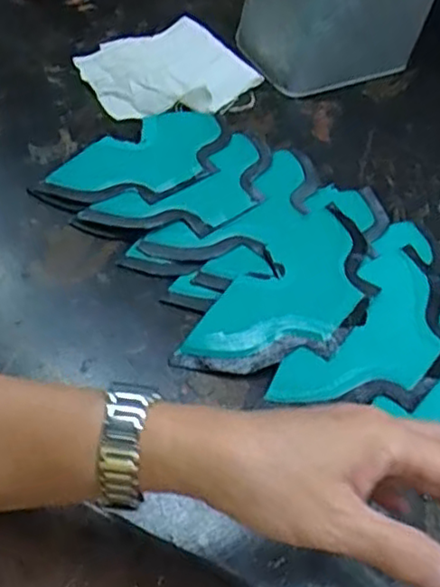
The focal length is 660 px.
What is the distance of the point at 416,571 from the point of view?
0.271m

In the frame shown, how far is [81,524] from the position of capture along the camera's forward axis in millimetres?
354

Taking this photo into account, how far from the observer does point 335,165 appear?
23.48 inches

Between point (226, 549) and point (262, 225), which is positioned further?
point (262, 225)

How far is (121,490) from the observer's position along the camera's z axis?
0.950ft

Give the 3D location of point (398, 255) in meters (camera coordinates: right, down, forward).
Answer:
(0.131, -0.028, 0.517)

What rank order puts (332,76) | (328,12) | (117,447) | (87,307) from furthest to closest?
(332,76) > (328,12) > (87,307) > (117,447)

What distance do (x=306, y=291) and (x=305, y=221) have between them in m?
0.069

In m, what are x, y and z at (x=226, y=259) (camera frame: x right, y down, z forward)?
(0.003, -0.025, 0.496)

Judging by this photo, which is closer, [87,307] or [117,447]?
[117,447]

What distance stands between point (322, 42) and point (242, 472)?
0.450m

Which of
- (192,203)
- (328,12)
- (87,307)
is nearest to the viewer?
(87,307)

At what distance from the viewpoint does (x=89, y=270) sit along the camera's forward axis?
0.485 m

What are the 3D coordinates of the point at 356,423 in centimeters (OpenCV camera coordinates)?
(5.6, 5.5, 28.9)

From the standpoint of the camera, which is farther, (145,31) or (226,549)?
(145,31)

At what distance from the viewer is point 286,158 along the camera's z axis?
0.579 m

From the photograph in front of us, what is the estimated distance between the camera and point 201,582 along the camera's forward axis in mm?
346

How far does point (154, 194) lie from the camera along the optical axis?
51.7 centimetres

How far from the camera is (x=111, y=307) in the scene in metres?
0.468

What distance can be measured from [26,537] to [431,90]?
54.9 centimetres

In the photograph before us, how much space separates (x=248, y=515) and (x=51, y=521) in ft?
0.441

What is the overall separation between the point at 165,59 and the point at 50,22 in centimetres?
13.7

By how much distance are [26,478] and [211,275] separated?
23.8 cm
